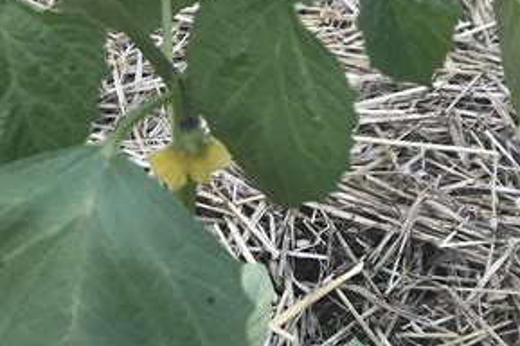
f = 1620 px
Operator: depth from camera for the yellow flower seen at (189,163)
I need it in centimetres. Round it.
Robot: 47 cm.
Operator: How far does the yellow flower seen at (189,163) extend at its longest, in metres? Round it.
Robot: 0.02 m.
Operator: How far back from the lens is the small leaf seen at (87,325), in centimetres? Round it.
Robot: 40 cm.
